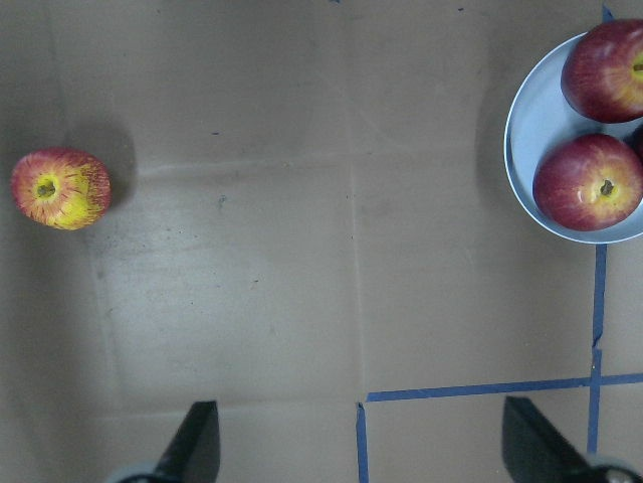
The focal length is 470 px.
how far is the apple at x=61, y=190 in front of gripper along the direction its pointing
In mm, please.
220

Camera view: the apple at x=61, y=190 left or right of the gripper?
left

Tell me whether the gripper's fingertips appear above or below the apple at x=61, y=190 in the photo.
below

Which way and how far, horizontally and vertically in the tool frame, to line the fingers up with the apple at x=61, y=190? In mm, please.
left by 224, up by 77

